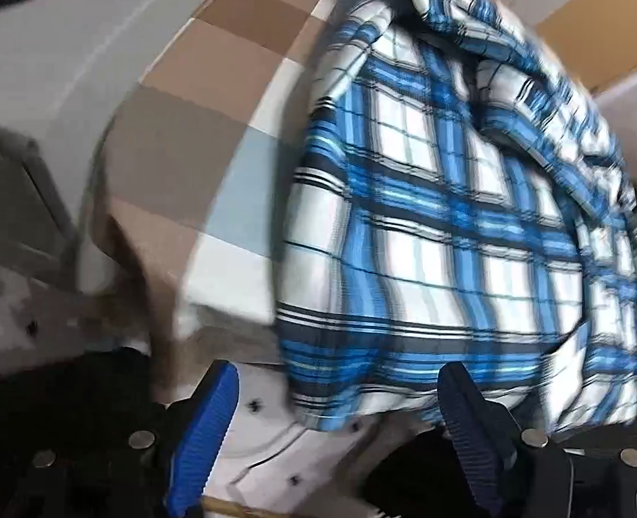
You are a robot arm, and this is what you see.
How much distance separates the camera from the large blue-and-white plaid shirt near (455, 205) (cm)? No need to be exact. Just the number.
21
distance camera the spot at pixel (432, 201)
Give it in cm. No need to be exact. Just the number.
20
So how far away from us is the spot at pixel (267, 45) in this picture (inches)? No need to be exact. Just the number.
7
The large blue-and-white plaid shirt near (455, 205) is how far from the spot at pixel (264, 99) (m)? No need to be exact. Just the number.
0.13
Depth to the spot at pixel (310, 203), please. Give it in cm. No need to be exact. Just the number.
15
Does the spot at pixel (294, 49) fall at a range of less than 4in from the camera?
no
